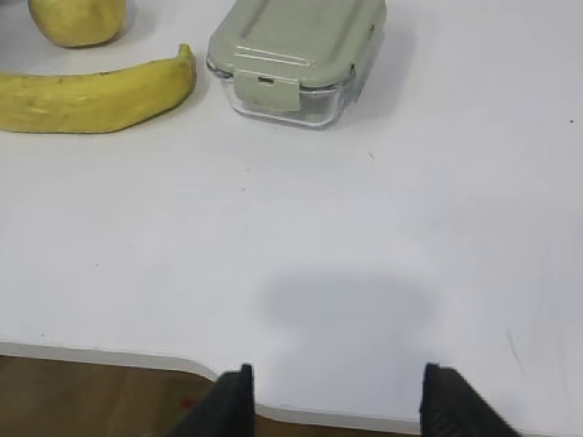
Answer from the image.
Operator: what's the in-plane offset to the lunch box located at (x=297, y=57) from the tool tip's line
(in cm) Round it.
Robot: left 2 and up 4
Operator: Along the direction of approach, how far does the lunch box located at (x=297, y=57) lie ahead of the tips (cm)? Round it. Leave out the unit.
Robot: 33
